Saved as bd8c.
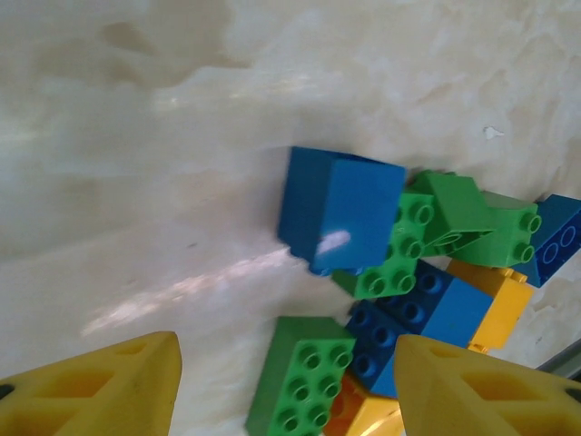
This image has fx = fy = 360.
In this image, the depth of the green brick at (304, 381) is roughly 15.3 cm.
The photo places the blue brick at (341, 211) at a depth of 12.0 cm.
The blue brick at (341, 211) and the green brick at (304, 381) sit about 8.1 cm from each other.
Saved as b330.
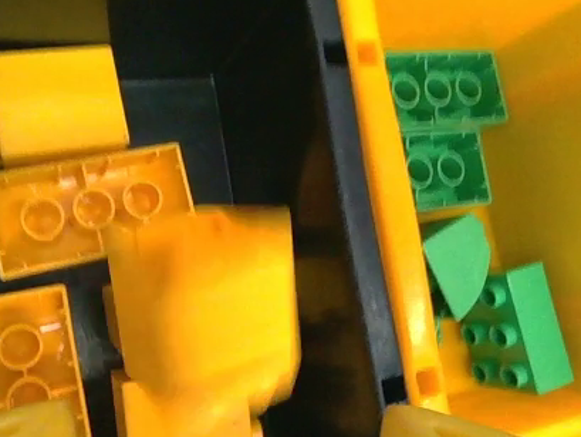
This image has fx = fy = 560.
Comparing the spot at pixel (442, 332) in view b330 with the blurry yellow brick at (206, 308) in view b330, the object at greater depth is the spot at pixel (442, 332) in view b330.
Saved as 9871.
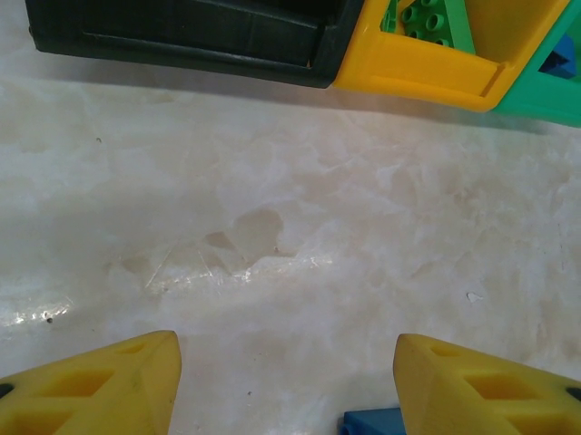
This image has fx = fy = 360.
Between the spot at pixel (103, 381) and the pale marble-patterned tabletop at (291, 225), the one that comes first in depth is the spot at pixel (103, 381).
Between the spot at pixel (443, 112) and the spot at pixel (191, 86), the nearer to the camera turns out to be the spot at pixel (191, 86).
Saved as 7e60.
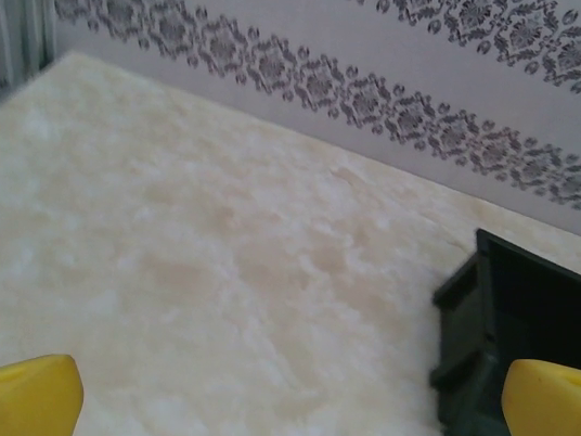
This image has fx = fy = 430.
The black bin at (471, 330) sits 32.6 cm from the camera.
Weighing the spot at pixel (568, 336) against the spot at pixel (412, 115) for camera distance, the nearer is the spot at pixel (568, 336).
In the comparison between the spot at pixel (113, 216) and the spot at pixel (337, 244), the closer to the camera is the spot at pixel (113, 216).
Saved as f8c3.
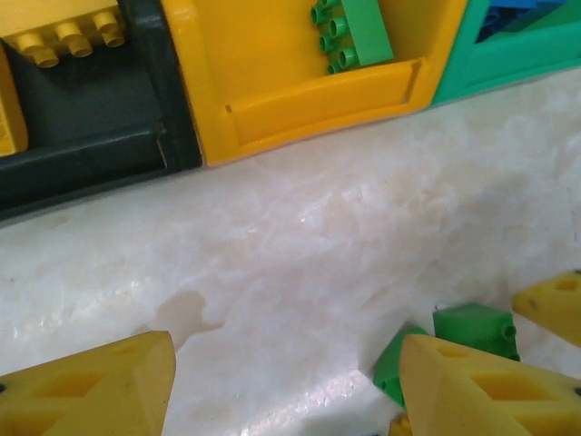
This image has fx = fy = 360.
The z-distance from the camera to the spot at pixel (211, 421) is 18.9 cm.
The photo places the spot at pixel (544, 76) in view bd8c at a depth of 19.0 cm.
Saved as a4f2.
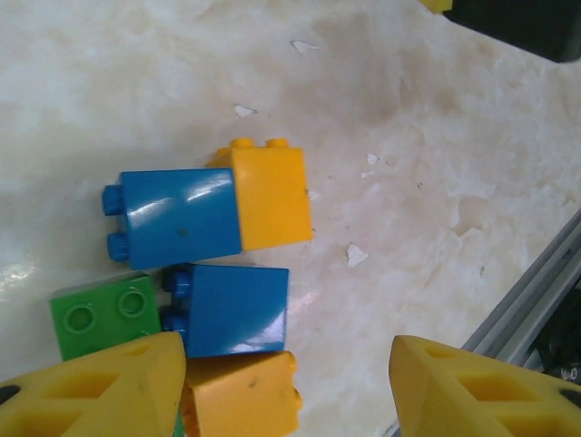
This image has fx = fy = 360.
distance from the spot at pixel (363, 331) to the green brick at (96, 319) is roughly 13.8 cm
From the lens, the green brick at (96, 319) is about 11.6 cm away.
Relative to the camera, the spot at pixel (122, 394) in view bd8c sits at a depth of 6.3 cm.
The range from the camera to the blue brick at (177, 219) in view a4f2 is 12.1 cm.
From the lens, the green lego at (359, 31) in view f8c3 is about 17.4 cm away.
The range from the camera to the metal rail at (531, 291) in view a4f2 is 28.9 cm.
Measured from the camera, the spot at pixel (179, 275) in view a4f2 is 12.4 cm away.
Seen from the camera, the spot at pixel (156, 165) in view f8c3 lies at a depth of 15.2 cm.
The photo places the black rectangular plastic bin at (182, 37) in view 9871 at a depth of 13.5 cm.
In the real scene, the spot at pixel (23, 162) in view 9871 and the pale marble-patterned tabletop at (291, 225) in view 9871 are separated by 11.7 cm, point to point.
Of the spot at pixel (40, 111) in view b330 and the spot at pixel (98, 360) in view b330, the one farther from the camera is the spot at pixel (98, 360) in view b330.
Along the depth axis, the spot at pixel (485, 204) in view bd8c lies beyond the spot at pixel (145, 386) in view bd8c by 9.3 cm.
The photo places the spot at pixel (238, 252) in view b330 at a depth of 15.8 cm.
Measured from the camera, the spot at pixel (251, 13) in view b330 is 17.2 cm away.
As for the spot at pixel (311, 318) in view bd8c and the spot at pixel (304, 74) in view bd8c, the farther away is the spot at pixel (311, 318) in view bd8c.
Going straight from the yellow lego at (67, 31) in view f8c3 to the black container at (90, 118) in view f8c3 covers 3.9 cm.
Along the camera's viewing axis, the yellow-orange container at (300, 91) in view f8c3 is 15.4 cm out.
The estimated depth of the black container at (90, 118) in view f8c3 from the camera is 17.5 cm.
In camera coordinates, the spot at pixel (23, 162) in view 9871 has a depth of 13.7 cm.
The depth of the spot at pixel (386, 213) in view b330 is 15.1 cm.
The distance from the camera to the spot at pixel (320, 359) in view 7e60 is 33.6 cm.
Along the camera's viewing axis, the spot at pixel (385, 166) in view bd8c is 12.3 cm out.
